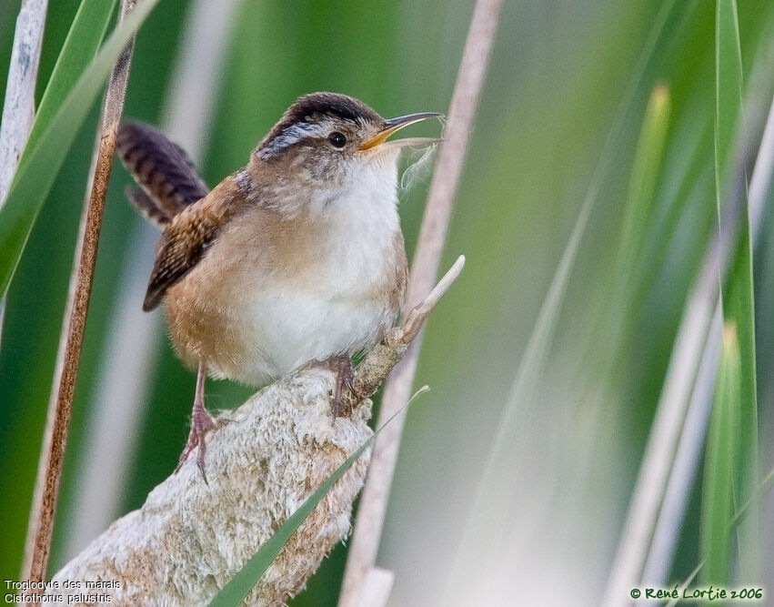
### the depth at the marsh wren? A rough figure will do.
approximately 27 centimeters

